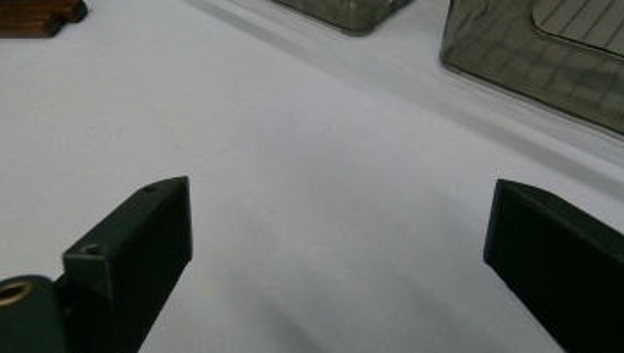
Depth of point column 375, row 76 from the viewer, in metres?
Somewhere near 0.186 metres.
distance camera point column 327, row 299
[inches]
4.8 inches or so.
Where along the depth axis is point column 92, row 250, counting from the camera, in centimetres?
The depth is 6.1 centimetres.
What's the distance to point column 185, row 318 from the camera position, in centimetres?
Somewhere near 12.1 centimetres.
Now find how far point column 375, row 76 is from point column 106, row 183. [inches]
Looks like 5.2 inches.
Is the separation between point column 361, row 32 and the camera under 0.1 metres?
No
